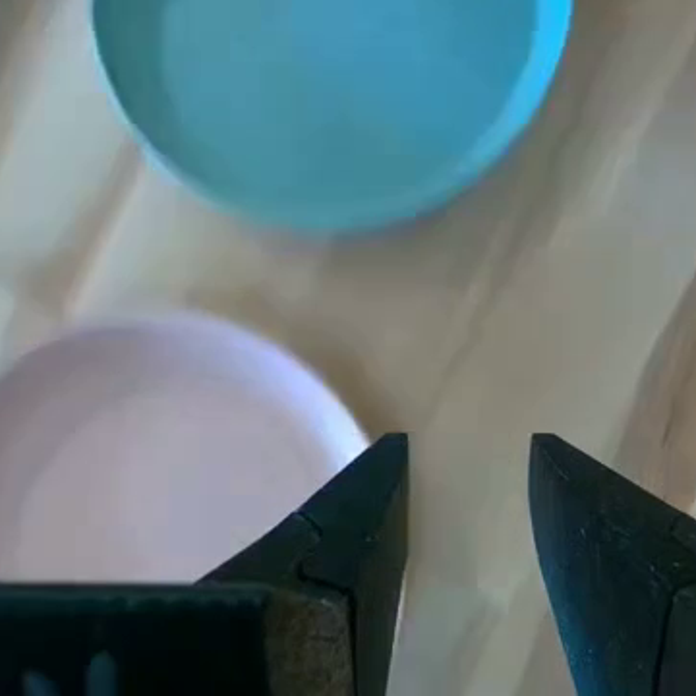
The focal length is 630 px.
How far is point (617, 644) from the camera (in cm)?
7.2
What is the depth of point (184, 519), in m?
0.267
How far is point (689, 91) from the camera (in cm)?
24.9
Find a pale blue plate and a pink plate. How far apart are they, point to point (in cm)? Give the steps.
Pale blue plate: pixel (327, 109), depth ≈ 25.6 cm
Pink plate: pixel (151, 437), depth ≈ 26.7 cm
Difference in the image plane ≈ 15.6 cm
Depth difference = 26.7 - 25.6 = 1.1 cm
Distance = √(difference in the image plane² + depth difference²) = √(15.6² + 1.1²) = 15.6 cm
